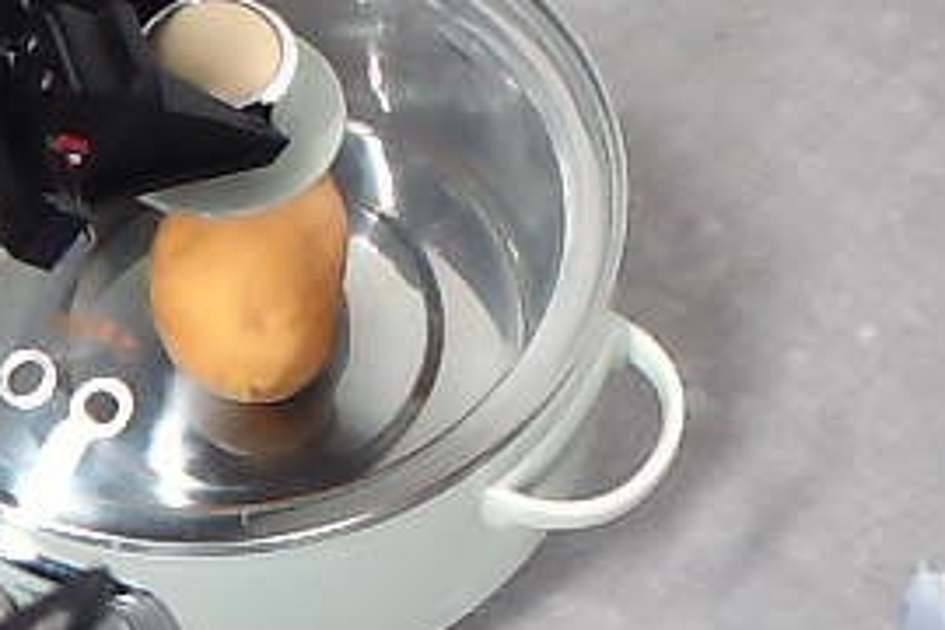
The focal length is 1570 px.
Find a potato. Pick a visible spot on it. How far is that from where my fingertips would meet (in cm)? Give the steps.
Where the fingertips would meet: pixel (516, 607), depth: about 13.4 cm
Potato: pixel (246, 288), depth: about 49.1 cm
Forward = object depth - fingertip depth = 49.1 - 13.4 = 35.7 cm
Right of the fingertips: about -8.4 cm
Down from the fingertips: about -3.0 cm
Total distance = sqrt(forward^2 + right^2 + down^2) = sqrt(35.7^2 + (-8.4)^2 + (-3.0)^2) = 36.8 cm
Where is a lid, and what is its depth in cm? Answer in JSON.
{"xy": [36, 411], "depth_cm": 46.5}
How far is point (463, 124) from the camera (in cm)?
53.2
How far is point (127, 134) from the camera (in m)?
0.393
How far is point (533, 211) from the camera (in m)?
0.513
